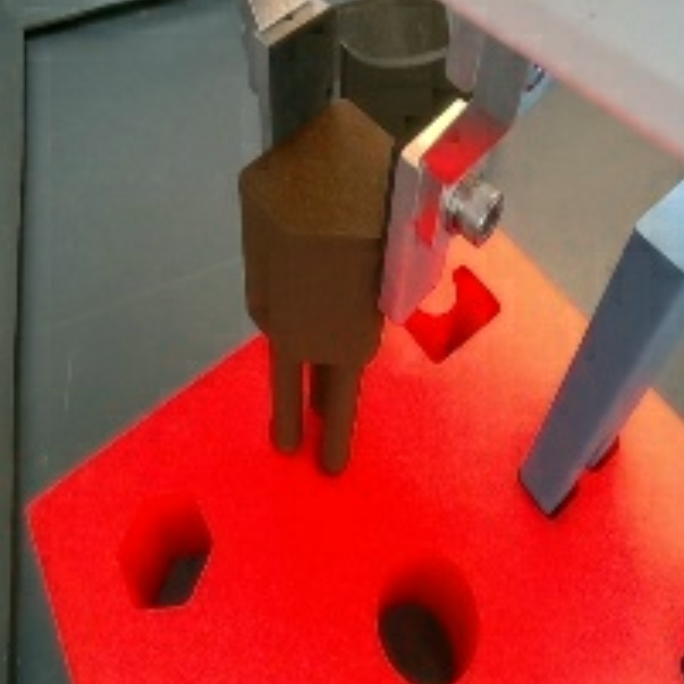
Prompt: For the log: distance between point (250, 675) and point (25, 304)? Answer in centimeters. Round it.
Response: 23

Prompt: Tell me which of point (182, 222) and point (311, 158) is more distant from the lens.
Response: point (182, 222)

Prompt: depth of point (73, 86)
Answer in centimeters. Round it.
Response: 41

Prompt: What's the depth of point (250, 675) in this frame? Answer in centimeters. Round it.
Response: 18

Prompt: I want to know how far point (311, 158) is from point (49, 127). Answer in centimeters. Round it.
Response: 34

Prompt: Quick one: depth of point (25, 304)? Answer in centimeters. Round it.
Response: 31

